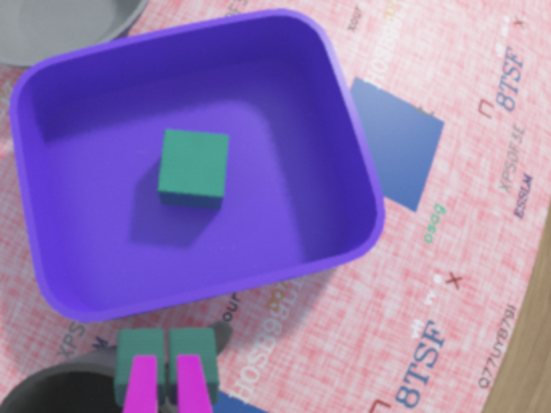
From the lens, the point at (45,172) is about 252 mm away.
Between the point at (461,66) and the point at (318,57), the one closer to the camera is the point at (318,57).
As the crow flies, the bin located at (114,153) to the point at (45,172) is 39 mm.
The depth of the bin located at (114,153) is 269 mm.
